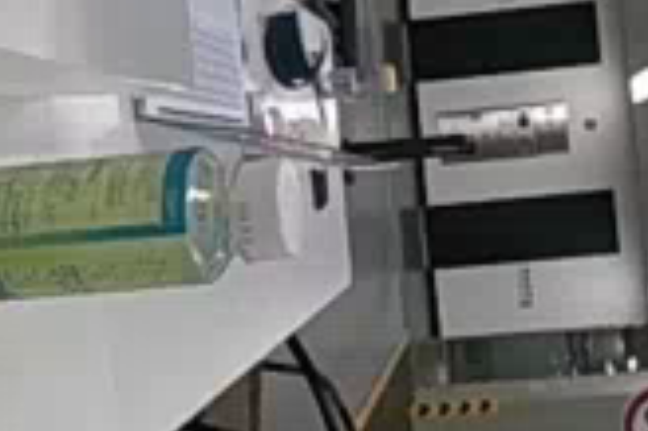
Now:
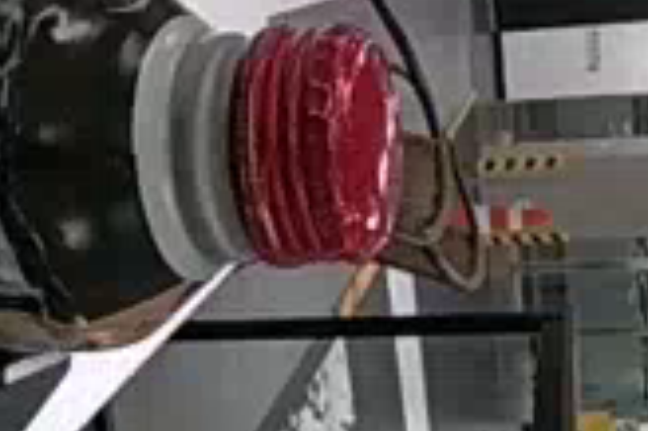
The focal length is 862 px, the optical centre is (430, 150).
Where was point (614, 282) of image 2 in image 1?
out of view
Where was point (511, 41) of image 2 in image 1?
[445, 278]
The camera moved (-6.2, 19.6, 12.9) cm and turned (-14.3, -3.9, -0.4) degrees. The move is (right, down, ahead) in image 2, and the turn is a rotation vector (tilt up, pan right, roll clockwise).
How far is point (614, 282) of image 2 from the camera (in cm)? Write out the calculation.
Same point in image 1: out of view, so can't triangulate
Depth: about 802.5 cm
